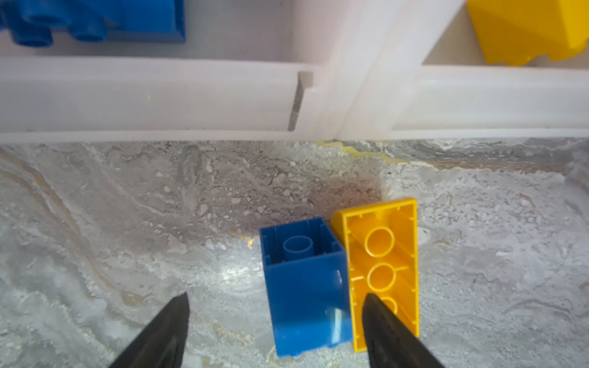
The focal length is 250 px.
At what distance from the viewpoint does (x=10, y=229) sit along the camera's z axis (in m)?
0.100

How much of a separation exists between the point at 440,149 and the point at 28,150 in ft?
0.612

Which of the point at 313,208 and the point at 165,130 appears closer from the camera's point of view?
the point at 165,130

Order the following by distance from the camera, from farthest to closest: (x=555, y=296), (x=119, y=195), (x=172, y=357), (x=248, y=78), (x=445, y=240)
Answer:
(x=555, y=296) > (x=445, y=240) > (x=119, y=195) > (x=172, y=357) > (x=248, y=78)

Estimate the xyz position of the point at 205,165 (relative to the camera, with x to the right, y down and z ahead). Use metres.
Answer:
(-0.041, -0.008, 0.109)

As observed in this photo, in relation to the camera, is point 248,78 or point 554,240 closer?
point 248,78

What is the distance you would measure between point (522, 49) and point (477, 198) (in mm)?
69

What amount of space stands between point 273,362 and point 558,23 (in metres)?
0.184

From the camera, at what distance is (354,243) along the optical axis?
0.355 feet

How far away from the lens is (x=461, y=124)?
0.286ft

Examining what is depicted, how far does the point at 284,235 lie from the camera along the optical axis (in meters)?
0.117

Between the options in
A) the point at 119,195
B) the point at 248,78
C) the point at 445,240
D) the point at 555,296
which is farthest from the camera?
the point at 555,296

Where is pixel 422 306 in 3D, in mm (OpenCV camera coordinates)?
(72, 65, 153)

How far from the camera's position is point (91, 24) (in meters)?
0.063

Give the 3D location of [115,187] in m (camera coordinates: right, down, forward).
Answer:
(-0.079, 0.001, 0.104)

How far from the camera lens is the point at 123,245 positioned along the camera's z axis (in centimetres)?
11.1

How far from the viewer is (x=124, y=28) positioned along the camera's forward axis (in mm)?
76

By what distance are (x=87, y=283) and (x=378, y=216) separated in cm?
13.6

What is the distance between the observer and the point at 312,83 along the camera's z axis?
0.064m

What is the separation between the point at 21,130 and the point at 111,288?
0.265 ft

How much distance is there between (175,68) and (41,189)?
0.093 meters

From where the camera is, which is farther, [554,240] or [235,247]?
[554,240]

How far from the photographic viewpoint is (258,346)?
0.139 metres
